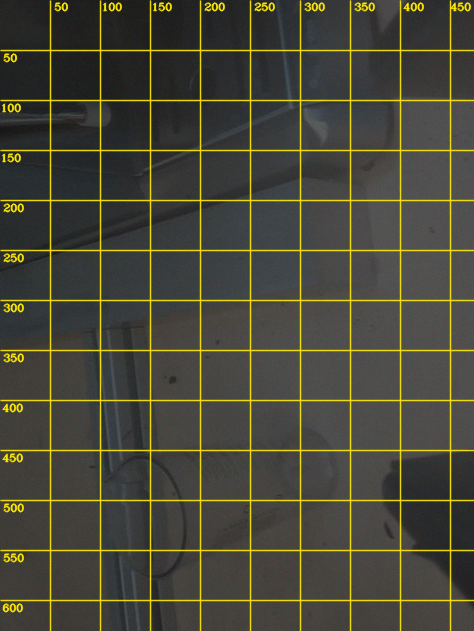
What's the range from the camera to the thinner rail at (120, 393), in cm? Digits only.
49

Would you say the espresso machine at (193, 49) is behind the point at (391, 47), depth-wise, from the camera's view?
Yes

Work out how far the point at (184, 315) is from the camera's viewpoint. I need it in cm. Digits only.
44

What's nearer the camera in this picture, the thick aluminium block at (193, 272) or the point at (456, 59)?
point at (456, 59)

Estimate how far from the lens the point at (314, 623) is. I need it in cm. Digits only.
42

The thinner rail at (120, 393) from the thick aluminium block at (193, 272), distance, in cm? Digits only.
12

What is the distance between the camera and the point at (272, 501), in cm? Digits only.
36

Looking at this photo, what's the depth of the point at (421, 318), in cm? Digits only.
36

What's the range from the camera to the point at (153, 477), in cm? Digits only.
35

